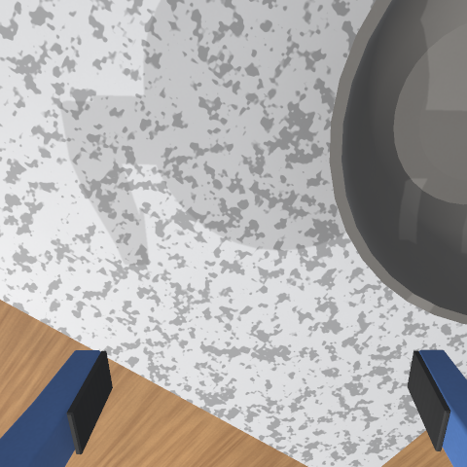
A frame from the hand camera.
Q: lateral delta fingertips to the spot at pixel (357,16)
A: 1.2 inches right
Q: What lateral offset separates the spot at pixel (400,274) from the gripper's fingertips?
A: 1.6 inches right
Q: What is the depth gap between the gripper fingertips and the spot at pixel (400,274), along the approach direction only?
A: 0.3 inches
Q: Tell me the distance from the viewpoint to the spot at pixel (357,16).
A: 5.0 inches
